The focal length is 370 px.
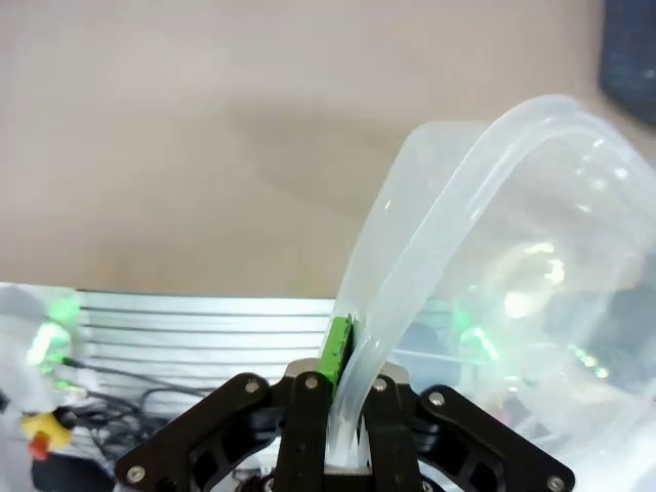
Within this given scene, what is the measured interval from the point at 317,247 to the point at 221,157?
0.121 meters

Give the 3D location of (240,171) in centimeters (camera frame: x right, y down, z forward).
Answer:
(-7.4, -6.7, 30.2)

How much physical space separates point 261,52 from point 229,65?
0.092 feet

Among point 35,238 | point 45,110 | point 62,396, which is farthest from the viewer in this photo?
point 62,396

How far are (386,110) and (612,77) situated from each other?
29.9cm

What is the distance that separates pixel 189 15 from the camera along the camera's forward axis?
23.9 cm

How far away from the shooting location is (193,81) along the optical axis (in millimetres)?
262

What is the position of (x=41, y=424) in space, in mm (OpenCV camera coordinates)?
(-507, 307, 463)

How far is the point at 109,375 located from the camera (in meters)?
0.503

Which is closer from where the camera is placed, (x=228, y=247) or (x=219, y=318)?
(x=228, y=247)

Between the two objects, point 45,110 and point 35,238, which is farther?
point 35,238

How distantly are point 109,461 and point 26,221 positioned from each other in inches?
19.52

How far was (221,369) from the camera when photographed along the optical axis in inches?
21.82

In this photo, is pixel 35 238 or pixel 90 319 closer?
pixel 35 238

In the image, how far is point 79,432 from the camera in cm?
52.0

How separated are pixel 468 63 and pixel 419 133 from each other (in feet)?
0.291

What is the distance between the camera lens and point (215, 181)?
0.988 feet

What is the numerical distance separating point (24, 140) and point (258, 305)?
0.377m

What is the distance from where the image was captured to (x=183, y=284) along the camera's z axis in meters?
0.332

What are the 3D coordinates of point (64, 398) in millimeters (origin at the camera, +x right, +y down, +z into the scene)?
(-411, 228, 442)

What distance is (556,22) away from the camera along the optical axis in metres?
0.300

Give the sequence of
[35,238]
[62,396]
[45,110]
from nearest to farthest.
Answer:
[45,110] → [35,238] → [62,396]

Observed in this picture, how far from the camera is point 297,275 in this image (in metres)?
0.355
